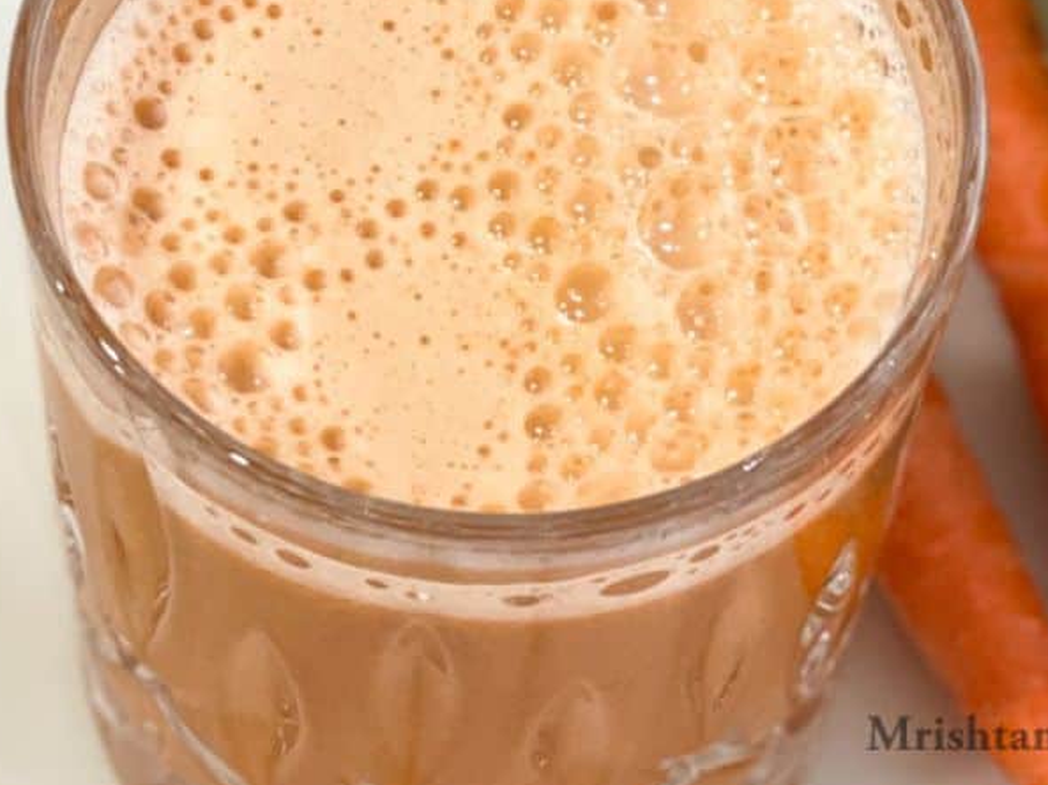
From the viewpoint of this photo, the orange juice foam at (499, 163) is 15.9 in away.
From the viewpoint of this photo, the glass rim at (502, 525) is 14.4 in away.
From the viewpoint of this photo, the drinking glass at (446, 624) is 15.0 in away.
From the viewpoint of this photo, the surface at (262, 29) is 16.2 in away.
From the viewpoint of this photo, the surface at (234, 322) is 15.6 in away.
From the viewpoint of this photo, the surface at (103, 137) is 15.9 in away.
